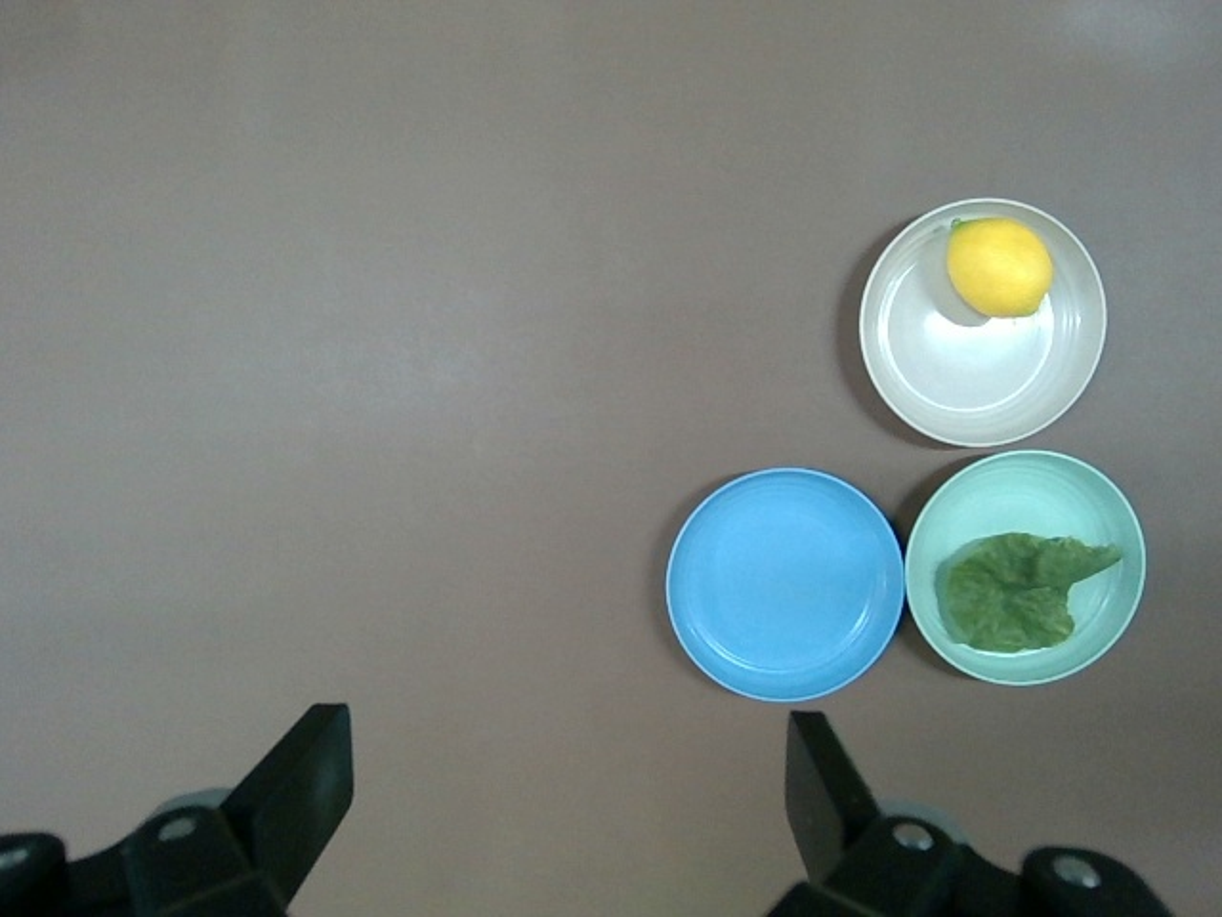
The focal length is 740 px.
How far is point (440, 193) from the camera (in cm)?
61.7
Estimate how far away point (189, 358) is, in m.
0.63
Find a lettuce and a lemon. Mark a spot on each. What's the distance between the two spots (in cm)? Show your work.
Lettuce: at (1018, 593), depth ≈ 60.8 cm
Lemon: at (1001, 266), depth ≈ 56.5 cm
Difference in the image plane ≈ 26.1 cm
Depth difference = 60.8 − 56.5 = 4.3 cm
Straight-line distance = √(difference in the image plane² + depth difference²) = √(26.1² + 4.3²) = 26.5 cm
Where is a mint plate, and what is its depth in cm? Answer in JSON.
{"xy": [1108, 516], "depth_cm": 61.0}
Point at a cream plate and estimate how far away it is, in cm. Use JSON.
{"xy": [974, 373], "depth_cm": 61.1}
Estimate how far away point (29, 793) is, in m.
0.67
